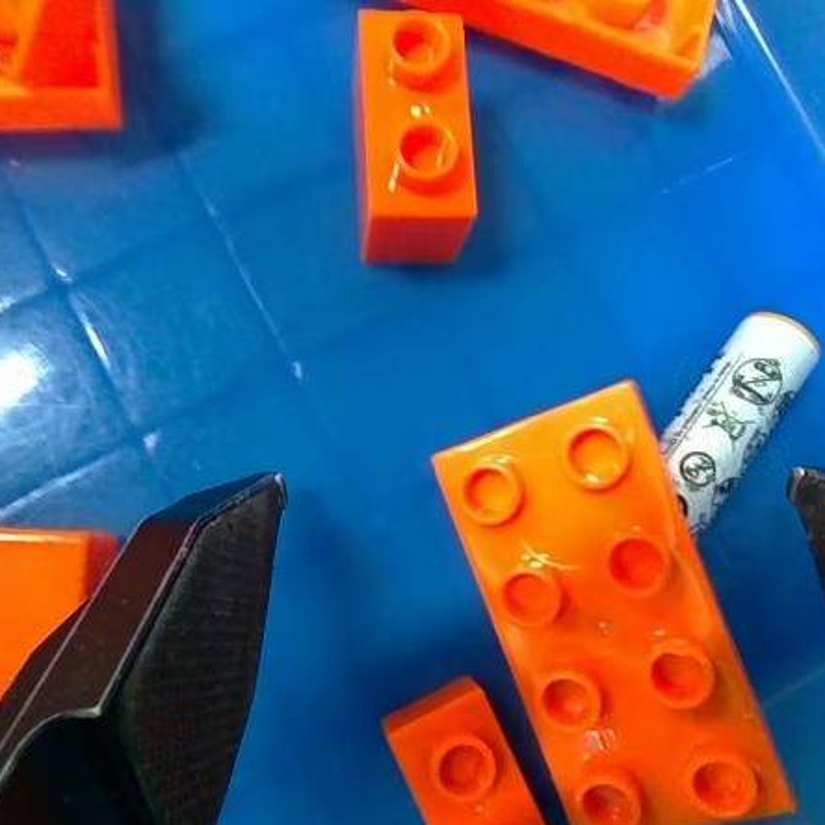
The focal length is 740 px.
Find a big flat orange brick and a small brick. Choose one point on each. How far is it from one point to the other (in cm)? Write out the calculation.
Big flat orange brick: pixel (612, 608), depth ~ 10.0 cm
Small brick: pixel (472, 783), depth ~ 10.3 cm
Gap in the image plane ~ 3.2 cm
Depth gap = 10.3 - 10.0 = 0.3 cm
Total distance = sqrt(gap in the image plane**2 + depth gap**2) = sqrt(3.2**2 + 0.3**2) = 3.2 cm
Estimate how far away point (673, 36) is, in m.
0.12
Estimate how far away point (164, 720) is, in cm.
6.5
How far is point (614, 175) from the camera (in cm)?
12.6
